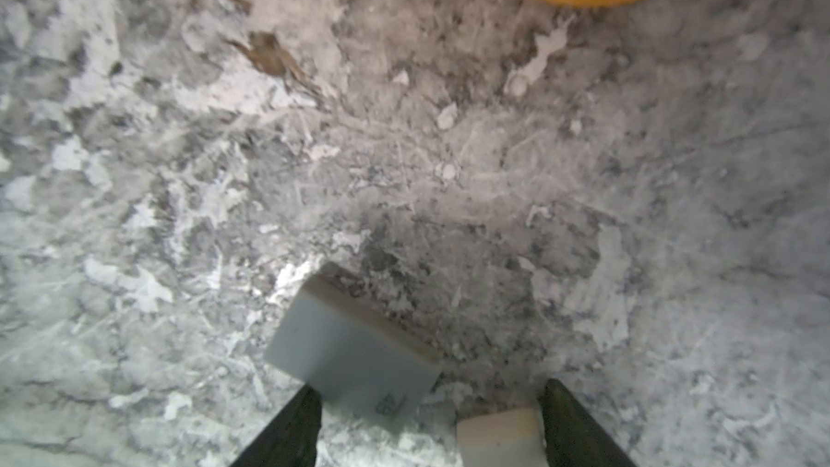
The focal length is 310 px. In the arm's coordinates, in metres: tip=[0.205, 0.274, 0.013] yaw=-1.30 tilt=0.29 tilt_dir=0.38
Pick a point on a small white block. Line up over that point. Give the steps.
Small white block: pixel (503, 454)
Going straight down, the gripper lands at: (434, 395)
Error right in the image ≈ 0.021 m
Error up in the image ≈ -0.011 m
Image right, in the arm's axes = (cos(yaw), sin(yaw)) = (cos(-1.30), sin(-1.30)) = (0.267, -0.964)
Image up, in the arm's axes = (-sin(yaw), cos(yaw)) = (0.964, 0.267)
Move = error right × image right + error up × image up = 0.021 × (0.267, -0.964) + (-0.011) × (0.964, 0.267) = (-0.005, -0.023) m
New position = tip + move = (0.205, 0.274) + (-0.005, -0.023) = (0.200, 0.251) m
Length of the move = √((-0.005)² + (-0.023)²) = 0.024 m
Lined up before the move (within 0.02 m)? 0.024 ≥ 0.02, so no
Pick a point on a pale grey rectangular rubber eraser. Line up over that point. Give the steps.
Pale grey rectangular rubber eraser: pixel (350, 354)
Going straight down, the gripper lands at: (434, 395)
Error right in the image ≈ -0.023 m
Error up in the image ≈ 0.019 m
Image right, in the arm's axes = (cos(yaw), sin(yaw)) = (cos(-1.30), sin(-1.30)) = (0.267, -0.964)
Image up, in the arm's axes = (-sin(yaw), cos(yaw)) = (0.964, 0.267)
Move = error right × image right + error up × image up = -0.023 × (0.267, -0.964) + 0.019 × (0.964, 0.267) = (0.012, 0.027) m
New position = tip + move = (0.205, 0.274) + (0.012, 0.027) = (0.217, 0.301) m
Length of the move = √(0.012² + 0.027²) = 0.030 m
Lined up before the move (within 0.02 m)? 0.030 ≥ 0.02, so no
